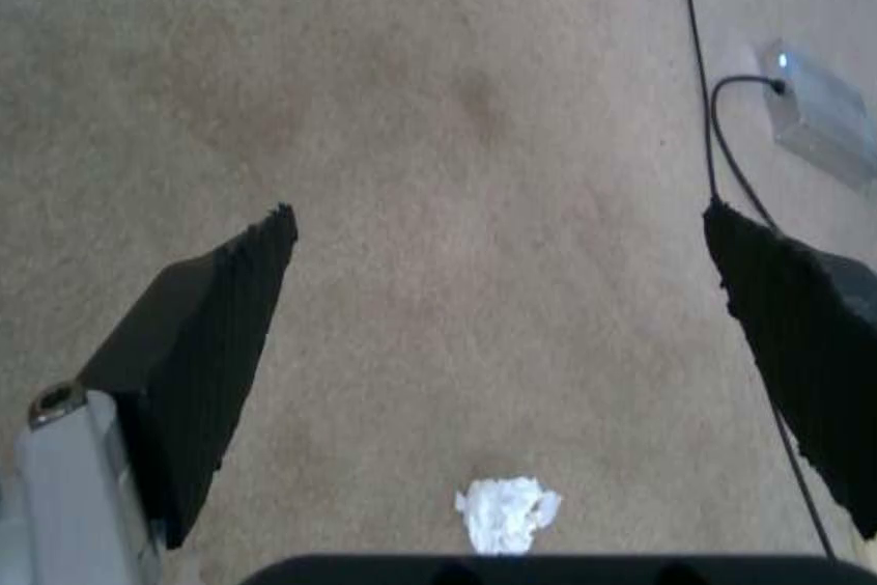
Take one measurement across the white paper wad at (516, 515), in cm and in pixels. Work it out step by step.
Physical size ≈ 7.2 cm
Opposite edges: (460, 515), (556, 515)
Size in the image = 556 - 460 = 96 px
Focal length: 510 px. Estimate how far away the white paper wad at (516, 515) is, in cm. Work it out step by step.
Distance from the camera = focal length × physical size / size in the image = 510 × 7.2 / 96 = 38.2 cm
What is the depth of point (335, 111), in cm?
43.8
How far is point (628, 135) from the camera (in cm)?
62.9
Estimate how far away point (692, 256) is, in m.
0.62
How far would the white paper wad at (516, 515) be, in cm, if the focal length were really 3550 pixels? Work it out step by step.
Distance from the camera = focal length × physical size / size in the image = 3550 × 7.2 / 96 = 266.2 cm
